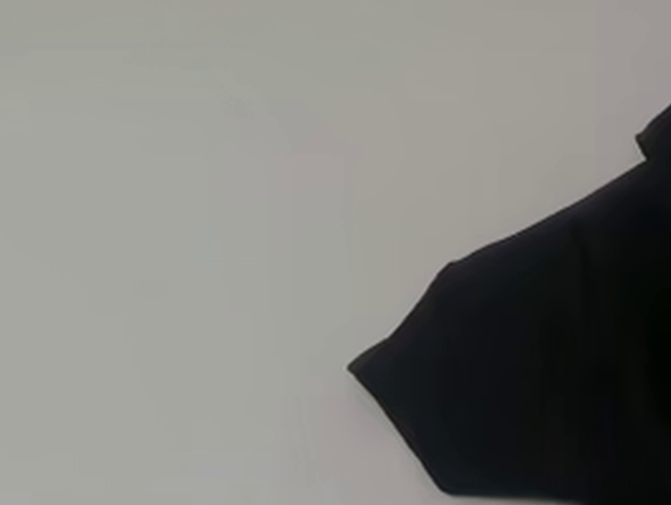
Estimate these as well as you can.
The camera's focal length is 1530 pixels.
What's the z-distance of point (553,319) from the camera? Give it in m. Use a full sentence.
Seen from the camera, point (553,319) lies at a depth of 0.439 meters.
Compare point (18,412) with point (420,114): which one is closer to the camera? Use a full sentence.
Of point (18,412) and point (420,114), the shallower in depth is point (18,412).
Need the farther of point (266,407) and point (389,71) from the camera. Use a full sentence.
Of point (266,407) and point (389,71), the camera is farther from point (389,71).
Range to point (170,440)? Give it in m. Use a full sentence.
The distance between the lens and point (170,440) is 0.449 meters.
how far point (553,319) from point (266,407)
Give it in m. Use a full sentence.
The real-world distance between point (553,319) and point (266,407) is approximately 0.089 meters.
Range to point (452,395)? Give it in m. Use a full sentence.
Relative to the camera, point (452,395) sits at a depth of 0.443 meters.
